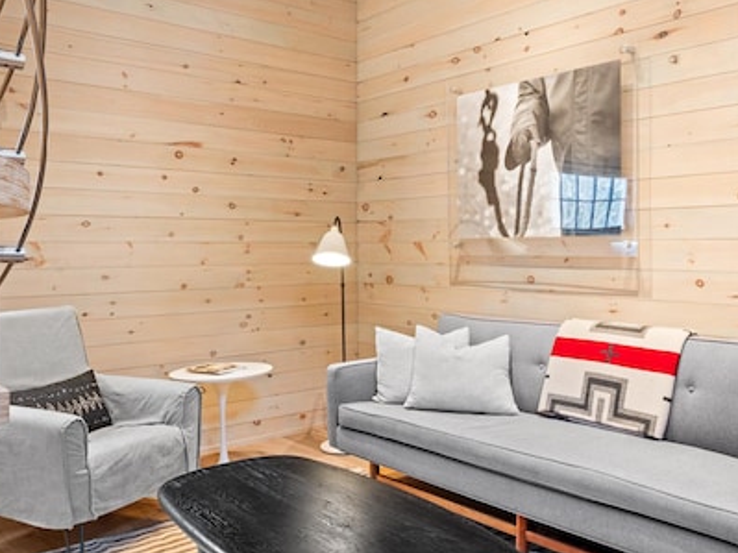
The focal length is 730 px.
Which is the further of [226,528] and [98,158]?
[98,158]

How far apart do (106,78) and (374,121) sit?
1.66 metres

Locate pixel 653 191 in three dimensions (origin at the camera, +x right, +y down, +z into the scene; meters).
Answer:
(1.28, -0.38, 3.16)

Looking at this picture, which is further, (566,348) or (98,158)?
(98,158)

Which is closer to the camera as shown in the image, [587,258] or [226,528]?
[226,528]

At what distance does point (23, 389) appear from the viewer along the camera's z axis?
10.5 feet

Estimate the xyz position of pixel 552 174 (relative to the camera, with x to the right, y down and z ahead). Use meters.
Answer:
(0.92, -0.51, 3.56)

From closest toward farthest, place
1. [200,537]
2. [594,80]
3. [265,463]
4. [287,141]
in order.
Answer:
1. [200,537]
2. [265,463]
3. [594,80]
4. [287,141]

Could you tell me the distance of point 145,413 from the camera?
3.38 m

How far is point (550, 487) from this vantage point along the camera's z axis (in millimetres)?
2567

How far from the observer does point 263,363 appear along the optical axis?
14.2 ft

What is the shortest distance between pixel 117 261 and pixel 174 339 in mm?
541

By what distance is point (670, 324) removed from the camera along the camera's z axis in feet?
10.3

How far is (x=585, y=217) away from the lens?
11.2 ft

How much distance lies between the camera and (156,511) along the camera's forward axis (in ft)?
11.3

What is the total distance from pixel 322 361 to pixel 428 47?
2108 mm

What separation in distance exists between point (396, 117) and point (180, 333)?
186 centimetres

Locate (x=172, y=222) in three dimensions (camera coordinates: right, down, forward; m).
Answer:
(-1.09, -0.30, 4.13)

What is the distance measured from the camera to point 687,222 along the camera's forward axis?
9.97 feet

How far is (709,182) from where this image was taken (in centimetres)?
294

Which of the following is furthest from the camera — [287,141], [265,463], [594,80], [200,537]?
[287,141]

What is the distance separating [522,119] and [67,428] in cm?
251

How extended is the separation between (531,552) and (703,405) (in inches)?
34.7
